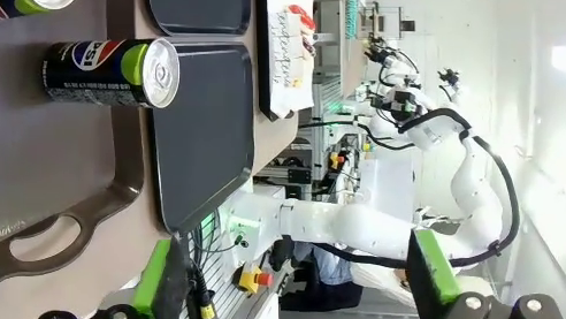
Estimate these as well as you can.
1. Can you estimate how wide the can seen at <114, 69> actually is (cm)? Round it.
5
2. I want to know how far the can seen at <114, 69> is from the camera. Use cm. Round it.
28
